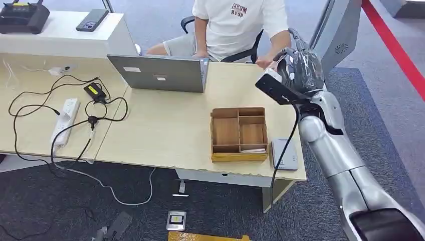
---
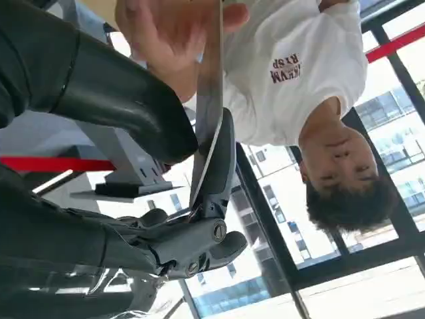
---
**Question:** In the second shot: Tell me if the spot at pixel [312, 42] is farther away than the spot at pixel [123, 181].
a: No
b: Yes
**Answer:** a: No

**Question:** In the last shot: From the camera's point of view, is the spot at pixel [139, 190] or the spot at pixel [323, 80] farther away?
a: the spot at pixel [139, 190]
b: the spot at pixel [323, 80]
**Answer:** a: the spot at pixel [139, 190]

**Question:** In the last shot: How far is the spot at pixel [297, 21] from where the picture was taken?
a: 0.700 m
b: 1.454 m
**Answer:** a: 0.700 m

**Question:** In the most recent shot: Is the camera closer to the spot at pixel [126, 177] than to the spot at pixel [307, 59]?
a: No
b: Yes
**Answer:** a: No

